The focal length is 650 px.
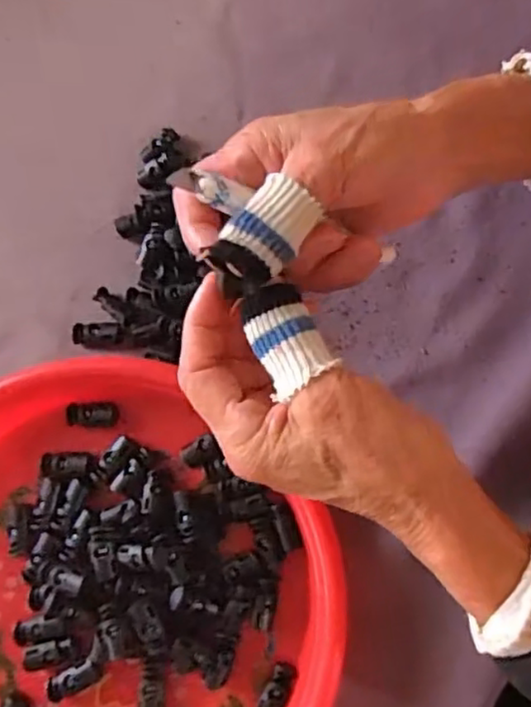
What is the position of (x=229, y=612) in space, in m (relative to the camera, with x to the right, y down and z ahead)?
(-0.015, 0.134, 0.362)

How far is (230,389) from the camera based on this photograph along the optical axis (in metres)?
0.265

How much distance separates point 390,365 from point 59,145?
25.3 centimetres

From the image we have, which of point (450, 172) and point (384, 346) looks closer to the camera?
point (450, 172)

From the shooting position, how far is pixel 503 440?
0.355 m

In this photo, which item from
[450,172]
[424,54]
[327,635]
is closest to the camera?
[450,172]

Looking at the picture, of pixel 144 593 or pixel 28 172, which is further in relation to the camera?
pixel 28 172

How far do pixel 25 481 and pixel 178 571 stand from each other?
0.105m

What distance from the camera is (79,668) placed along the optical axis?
375 millimetres

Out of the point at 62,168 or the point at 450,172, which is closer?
the point at 450,172

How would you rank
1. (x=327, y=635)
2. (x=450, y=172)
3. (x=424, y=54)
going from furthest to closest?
1. (x=424, y=54)
2. (x=327, y=635)
3. (x=450, y=172)

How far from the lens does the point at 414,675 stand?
1.200 feet

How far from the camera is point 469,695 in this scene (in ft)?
1.183

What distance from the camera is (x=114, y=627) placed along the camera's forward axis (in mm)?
365

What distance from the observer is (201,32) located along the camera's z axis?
423 mm

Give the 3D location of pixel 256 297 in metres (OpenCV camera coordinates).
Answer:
(-0.002, -0.023, 0.252)

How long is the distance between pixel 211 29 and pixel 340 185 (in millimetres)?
236

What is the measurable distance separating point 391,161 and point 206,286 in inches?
3.55

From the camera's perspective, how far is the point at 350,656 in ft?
1.211

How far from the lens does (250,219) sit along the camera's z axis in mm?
246

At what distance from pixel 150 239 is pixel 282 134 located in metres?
0.149

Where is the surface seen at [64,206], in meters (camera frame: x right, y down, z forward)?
(-0.122, -0.095, 0.424)

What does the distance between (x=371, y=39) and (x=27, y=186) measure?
0.786ft
